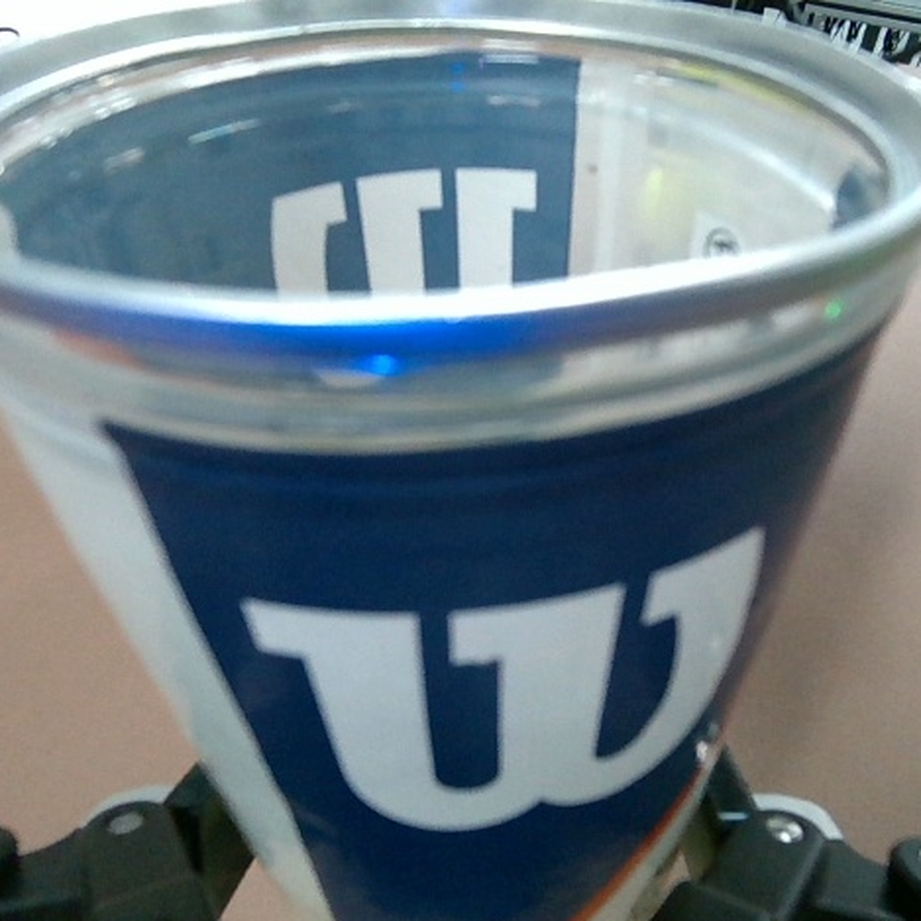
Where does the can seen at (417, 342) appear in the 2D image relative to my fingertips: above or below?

In the 2D image, the can seen at (417, 342) is above the fingertips.

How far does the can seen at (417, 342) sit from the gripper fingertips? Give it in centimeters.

Something like 12.4 centimeters.

